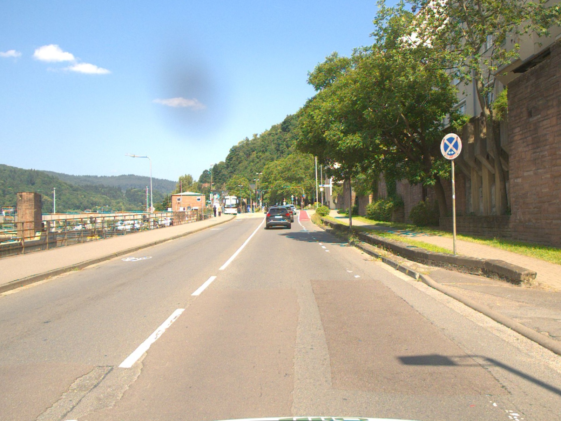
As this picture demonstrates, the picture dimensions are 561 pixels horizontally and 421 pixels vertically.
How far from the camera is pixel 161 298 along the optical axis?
983 cm

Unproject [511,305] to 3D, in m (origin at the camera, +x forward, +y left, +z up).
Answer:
(8.62, -3.55, -1.39)

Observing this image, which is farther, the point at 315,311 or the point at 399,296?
the point at 399,296

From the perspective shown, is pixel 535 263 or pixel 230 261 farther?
pixel 230 261

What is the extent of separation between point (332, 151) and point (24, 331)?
18.6 meters

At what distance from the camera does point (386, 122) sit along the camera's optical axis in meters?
25.1

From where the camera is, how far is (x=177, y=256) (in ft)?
62.6

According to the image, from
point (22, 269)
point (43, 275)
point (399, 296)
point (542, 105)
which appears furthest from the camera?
point (542, 105)

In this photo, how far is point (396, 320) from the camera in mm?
7824

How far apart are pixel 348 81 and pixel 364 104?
76.3 inches

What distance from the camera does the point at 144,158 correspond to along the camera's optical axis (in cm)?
4284

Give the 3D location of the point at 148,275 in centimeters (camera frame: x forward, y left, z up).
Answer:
(1393, 324, -152)

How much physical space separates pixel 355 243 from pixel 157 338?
55.2 feet

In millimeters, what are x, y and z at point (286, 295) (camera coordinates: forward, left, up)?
(9800, -111, -1407)

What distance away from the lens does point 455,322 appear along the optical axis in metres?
7.62

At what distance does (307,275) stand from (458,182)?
1622 centimetres

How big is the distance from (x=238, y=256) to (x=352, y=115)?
762cm

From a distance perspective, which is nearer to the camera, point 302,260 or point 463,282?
point 463,282

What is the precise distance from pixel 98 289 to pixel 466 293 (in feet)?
23.8

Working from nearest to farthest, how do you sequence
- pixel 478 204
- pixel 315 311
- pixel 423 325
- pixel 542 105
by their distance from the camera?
pixel 423 325 < pixel 315 311 < pixel 542 105 < pixel 478 204

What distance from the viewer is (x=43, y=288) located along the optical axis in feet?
41.9

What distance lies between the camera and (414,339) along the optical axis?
671 cm

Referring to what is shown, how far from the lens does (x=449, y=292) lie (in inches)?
401
